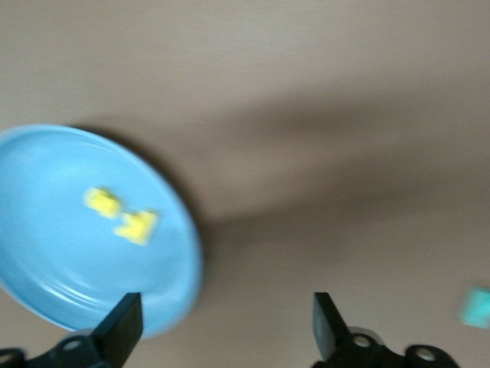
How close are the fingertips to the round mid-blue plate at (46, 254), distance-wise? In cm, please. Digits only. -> 20
